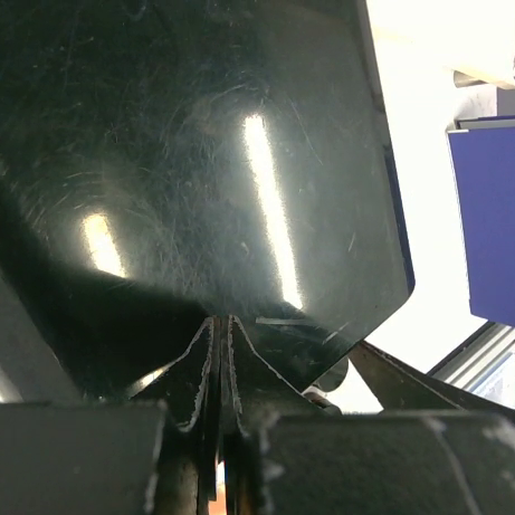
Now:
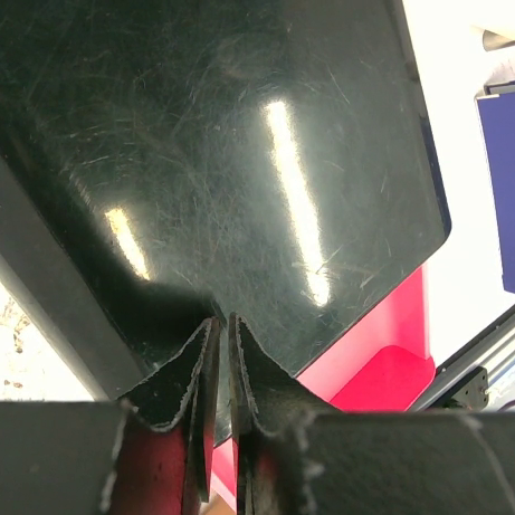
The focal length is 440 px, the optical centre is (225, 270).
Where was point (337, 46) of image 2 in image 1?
[314, 109]
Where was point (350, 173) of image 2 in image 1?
[319, 232]
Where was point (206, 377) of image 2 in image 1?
on the gripper
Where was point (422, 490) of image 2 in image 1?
on the gripper
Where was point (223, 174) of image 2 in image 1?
[192, 230]
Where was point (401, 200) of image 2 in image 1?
[368, 259]
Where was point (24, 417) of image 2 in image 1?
on the gripper
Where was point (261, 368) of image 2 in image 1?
on the gripper
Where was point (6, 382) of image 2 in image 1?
out of view
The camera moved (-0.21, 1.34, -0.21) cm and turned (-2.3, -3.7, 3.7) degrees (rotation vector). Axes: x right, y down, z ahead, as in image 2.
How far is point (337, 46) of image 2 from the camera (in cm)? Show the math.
Match in image 1: (314, 109)
Lens distortion: small
With the camera's turn undone = (314, 109) rotated by (2.3, 3.7, -3.7) degrees = (334, 80)
Shift in y = 80 - 46 = 34 px
Pixels from centre = 80 - 270 = -190 px
Depth = (focal length · move down - pixels from centre · move ahead) / shift = (440 · 1.34 - (-190) · (-0.21)) / 34 = (589.6 - 39.9) / 34 = 549.7 / 34 = 16.2 cm
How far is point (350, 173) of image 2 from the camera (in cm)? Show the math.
Match in image 1: (319, 232)
Lens distortion: small
With the camera's turn undone = (319, 232) rotated by (2.3, 3.7, -3.7) degrees = (346, 206)
Shift in y = 206 - 173 = 33 px
Pixels from centre = 206 - 270 = -64 px
Depth = (focal length · move down - pixels from centre · move ahead) / shift = (440 · 1.34 - (-64) · (-0.21)) / 33 = (589.6 - 13.44) / 33 = 576.16 / 33 = 17.5 cm
